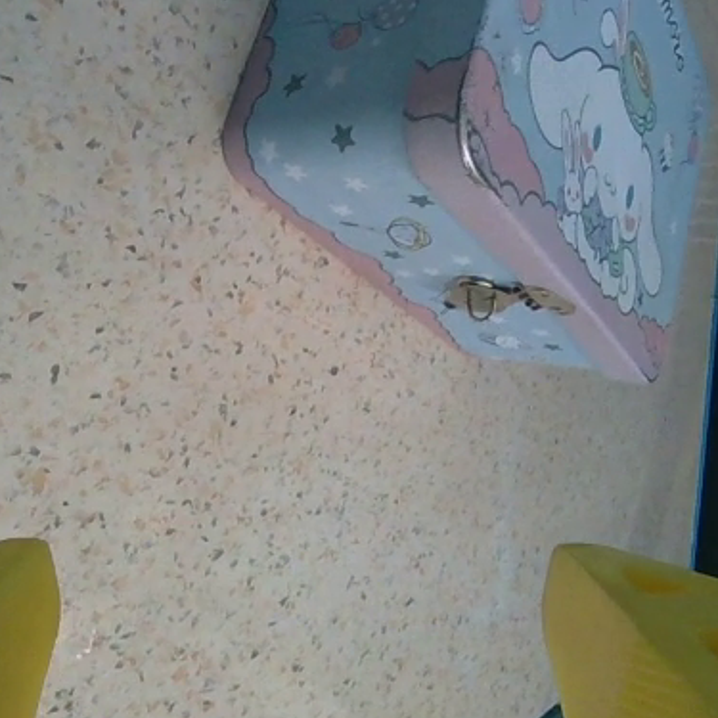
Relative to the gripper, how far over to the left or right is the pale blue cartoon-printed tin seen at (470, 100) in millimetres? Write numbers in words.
Right thirty-five millimetres.
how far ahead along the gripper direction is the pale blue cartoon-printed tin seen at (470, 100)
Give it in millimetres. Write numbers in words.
Ninety-one millimetres.
